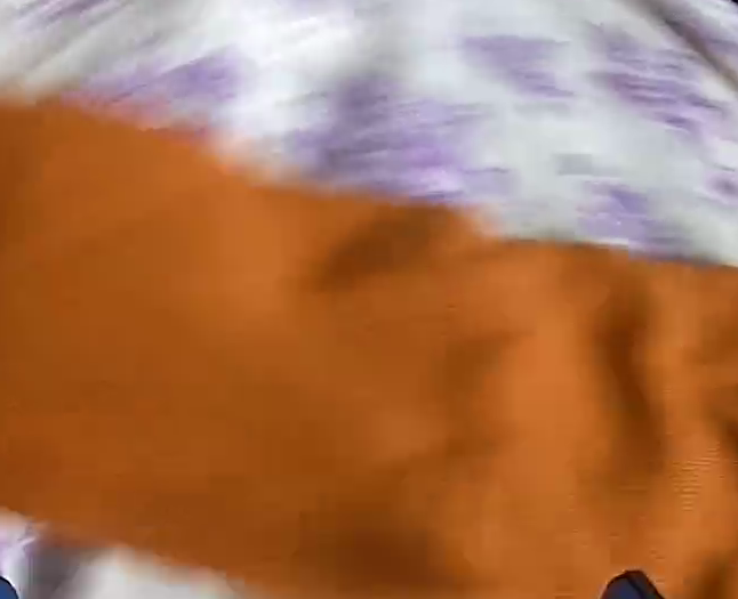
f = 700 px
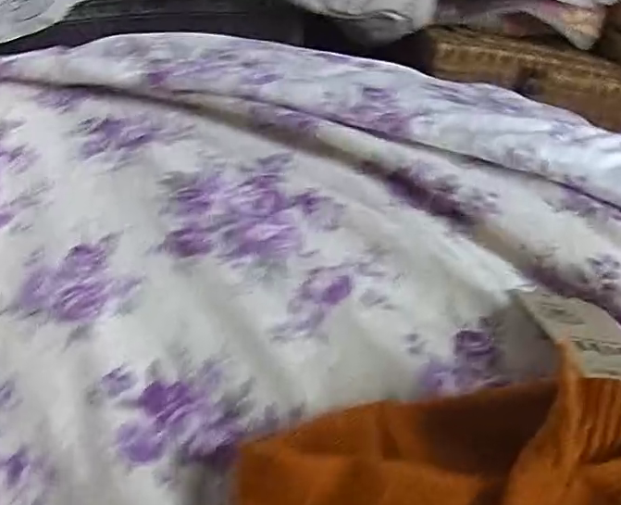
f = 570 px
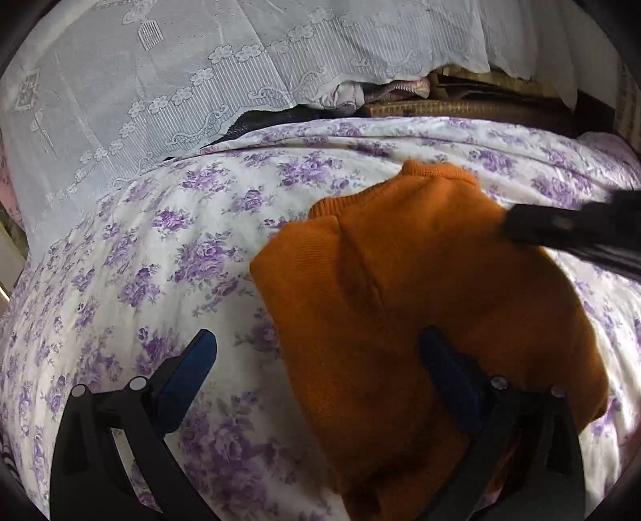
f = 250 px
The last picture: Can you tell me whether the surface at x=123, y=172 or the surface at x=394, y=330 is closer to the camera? the surface at x=394, y=330
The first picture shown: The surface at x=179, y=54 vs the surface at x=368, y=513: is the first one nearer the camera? no
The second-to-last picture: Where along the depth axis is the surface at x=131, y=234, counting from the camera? 23.3 cm
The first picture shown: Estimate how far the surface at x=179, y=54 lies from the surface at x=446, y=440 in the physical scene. 12.2 cm
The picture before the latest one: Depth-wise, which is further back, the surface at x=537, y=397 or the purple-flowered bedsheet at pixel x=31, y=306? the purple-flowered bedsheet at pixel x=31, y=306
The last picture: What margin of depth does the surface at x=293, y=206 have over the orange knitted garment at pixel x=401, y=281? 12.3 cm
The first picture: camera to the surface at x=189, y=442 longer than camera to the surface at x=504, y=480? no
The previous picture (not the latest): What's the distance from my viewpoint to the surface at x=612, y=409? 13.7 cm
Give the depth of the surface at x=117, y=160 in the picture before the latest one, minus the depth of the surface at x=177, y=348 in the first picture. 13.9 cm
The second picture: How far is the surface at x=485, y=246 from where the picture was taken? 23.4 cm
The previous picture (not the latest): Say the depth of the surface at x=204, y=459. 16.3 cm
